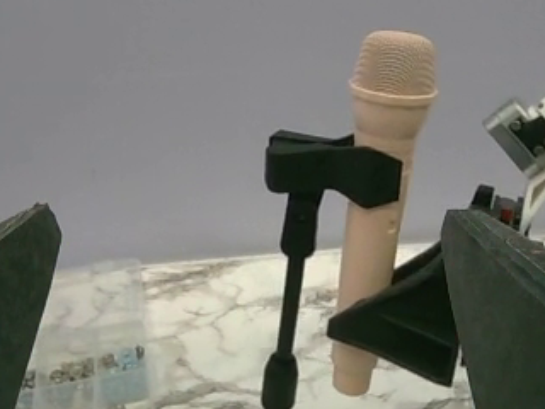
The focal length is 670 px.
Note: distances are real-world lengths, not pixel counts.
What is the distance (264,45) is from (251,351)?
0.314m

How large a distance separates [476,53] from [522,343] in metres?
0.658

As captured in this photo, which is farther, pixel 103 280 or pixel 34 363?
pixel 103 280

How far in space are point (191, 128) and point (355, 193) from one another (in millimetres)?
377

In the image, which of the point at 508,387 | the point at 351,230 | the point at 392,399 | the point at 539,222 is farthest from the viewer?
the point at 539,222

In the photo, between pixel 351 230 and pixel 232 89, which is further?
pixel 232 89

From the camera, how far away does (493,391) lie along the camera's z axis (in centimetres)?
11.9

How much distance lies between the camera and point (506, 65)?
71.8 cm

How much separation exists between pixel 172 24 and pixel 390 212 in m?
0.371

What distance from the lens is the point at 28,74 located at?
681mm

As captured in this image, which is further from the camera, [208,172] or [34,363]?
[208,172]

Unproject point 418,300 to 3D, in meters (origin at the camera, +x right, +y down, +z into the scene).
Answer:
(0.083, 0.054, 0.384)

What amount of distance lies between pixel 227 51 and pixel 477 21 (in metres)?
0.266

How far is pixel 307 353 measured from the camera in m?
0.686

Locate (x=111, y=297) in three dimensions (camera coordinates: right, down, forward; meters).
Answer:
(-0.181, 0.103, 0.765)

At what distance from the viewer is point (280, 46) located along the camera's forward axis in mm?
686

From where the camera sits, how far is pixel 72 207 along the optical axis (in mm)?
772

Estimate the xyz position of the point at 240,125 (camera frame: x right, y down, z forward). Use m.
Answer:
(-0.035, -0.088, 0.733)

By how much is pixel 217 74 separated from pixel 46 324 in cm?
32.4

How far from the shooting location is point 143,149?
2.425 feet

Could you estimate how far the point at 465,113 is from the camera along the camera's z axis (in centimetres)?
74.7

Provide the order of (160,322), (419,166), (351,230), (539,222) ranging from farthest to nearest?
(539,222) > (419,166) > (160,322) > (351,230)

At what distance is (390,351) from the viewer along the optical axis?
40.1 centimetres
